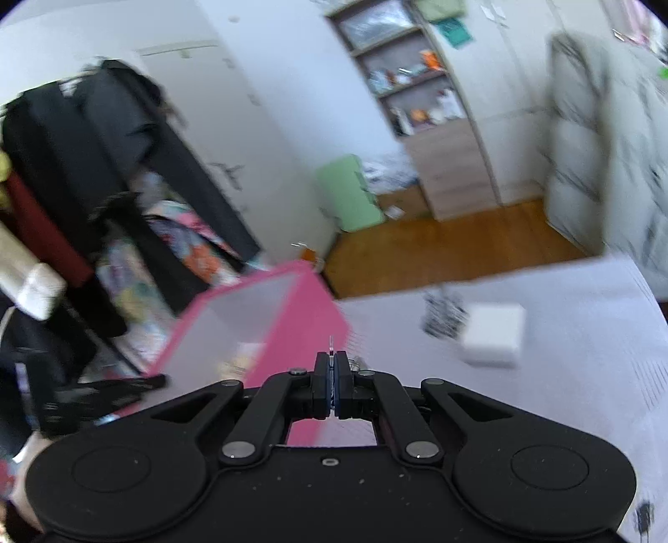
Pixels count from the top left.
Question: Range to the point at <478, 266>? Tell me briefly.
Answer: In camera coordinates, the point at <478, 266> has a depth of 1420 mm.

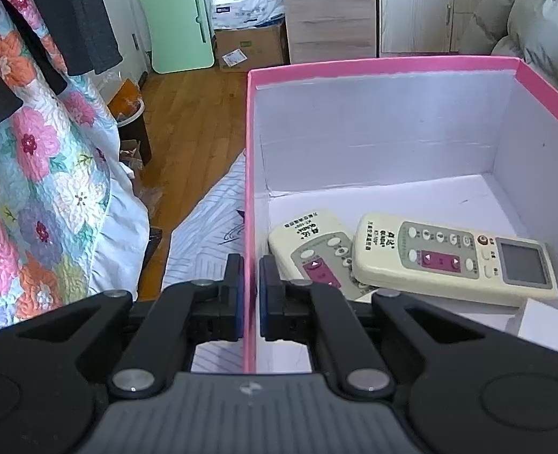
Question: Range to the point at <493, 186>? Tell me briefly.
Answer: In camera coordinates, the point at <493, 186> has a depth of 299 mm.

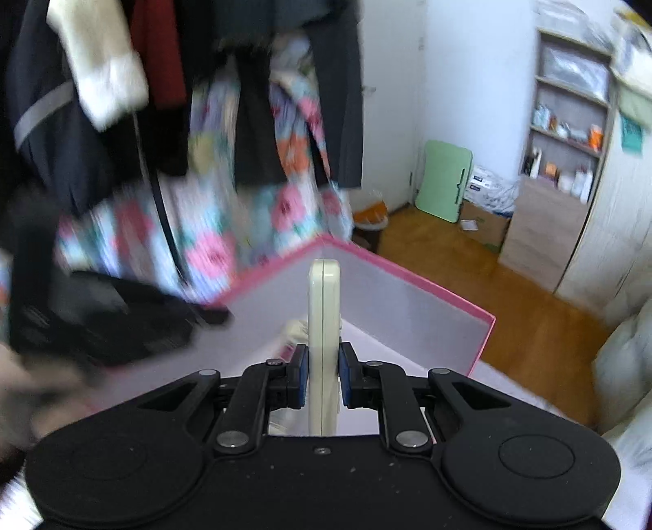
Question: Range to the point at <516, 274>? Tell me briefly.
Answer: In camera coordinates, the point at <516, 274> has a depth of 1635 mm.

